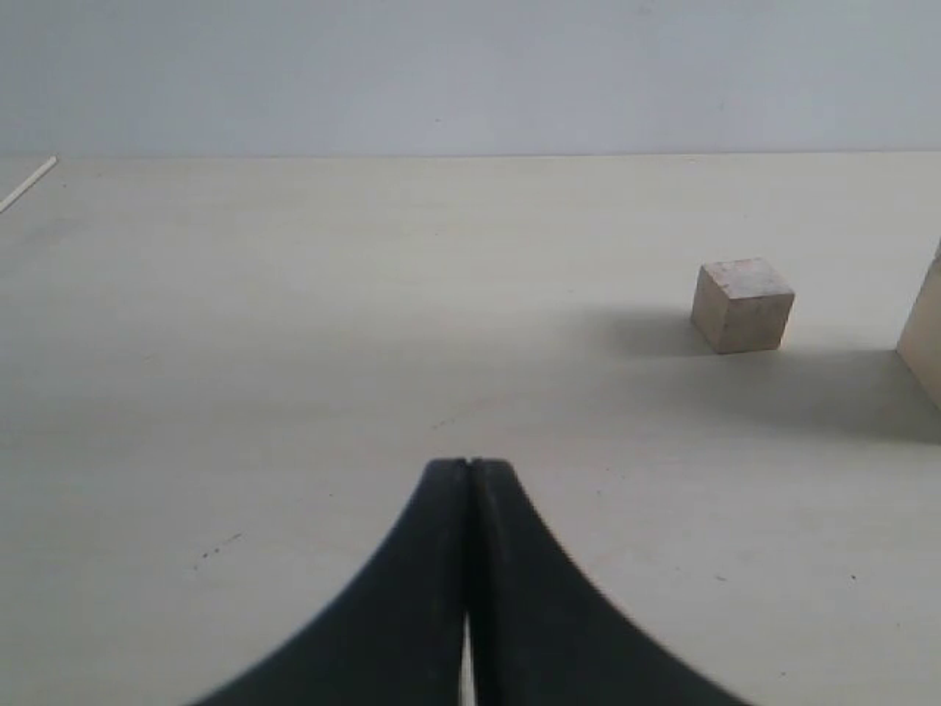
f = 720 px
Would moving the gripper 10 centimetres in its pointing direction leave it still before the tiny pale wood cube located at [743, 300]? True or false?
True

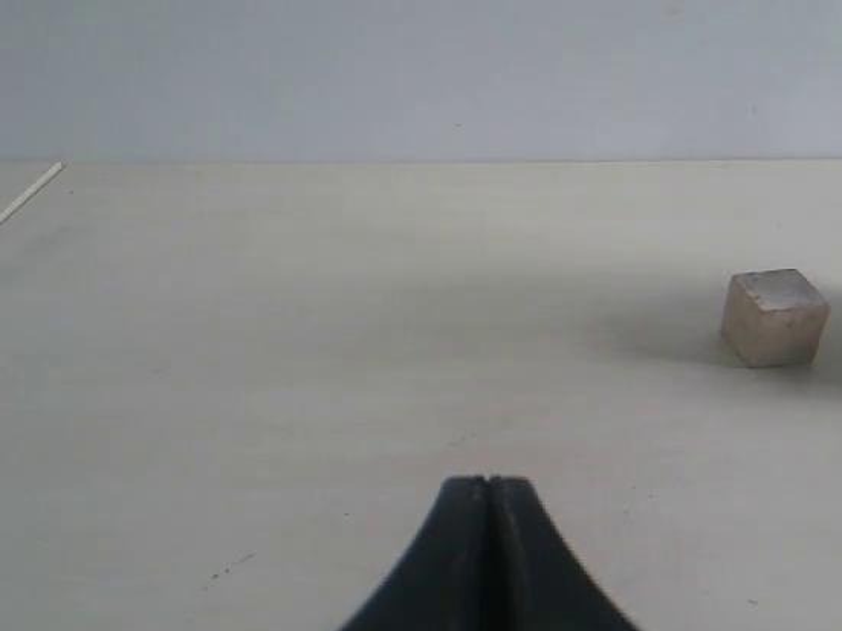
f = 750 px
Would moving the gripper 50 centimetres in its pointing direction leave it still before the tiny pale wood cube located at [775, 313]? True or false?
False

